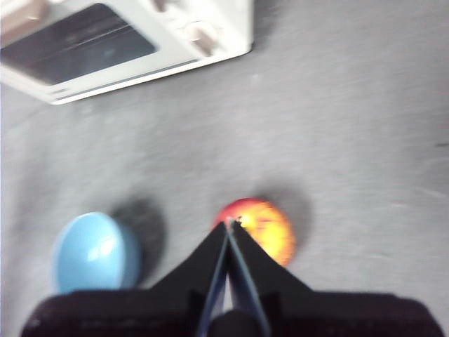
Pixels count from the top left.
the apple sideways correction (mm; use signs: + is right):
28
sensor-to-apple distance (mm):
277
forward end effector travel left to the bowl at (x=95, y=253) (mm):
246
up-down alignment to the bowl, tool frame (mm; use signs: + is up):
-194
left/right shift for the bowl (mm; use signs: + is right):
-183
